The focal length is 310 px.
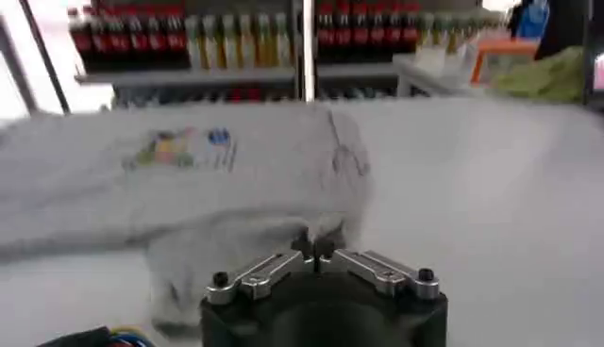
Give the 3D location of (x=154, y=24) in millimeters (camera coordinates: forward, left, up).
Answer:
(1188, 582, 596)

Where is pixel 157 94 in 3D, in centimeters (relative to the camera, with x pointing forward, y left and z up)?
(131.2, 62.8, 35.7)

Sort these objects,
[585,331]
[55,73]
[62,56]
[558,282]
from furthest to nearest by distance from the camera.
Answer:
[62,56], [55,73], [558,282], [585,331]

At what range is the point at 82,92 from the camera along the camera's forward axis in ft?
6.18

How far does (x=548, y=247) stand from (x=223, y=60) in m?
1.27

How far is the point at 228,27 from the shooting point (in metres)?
1.22

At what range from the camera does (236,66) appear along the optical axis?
1.29 meters

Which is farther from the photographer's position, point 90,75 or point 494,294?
point 90,75

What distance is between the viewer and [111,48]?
1.24 m

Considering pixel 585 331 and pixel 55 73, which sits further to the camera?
pixel 55 73

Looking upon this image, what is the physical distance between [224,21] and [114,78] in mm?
494

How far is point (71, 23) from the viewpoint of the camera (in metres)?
1.18

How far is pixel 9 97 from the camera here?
1.86 m

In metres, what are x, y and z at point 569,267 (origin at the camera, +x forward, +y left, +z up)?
(0.286, -0.244, -0.081)

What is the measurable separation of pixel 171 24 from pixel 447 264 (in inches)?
51.79

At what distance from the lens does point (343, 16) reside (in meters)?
1.23

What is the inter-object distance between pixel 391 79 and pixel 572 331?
4.224 ft

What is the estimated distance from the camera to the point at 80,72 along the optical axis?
4.074ft

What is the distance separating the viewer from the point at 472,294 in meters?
0.26

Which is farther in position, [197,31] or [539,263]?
[197,31]

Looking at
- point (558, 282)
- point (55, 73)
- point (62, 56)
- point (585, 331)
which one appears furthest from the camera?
point (62, 56)

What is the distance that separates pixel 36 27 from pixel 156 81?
15.62 inches

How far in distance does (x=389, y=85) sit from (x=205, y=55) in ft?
2.60
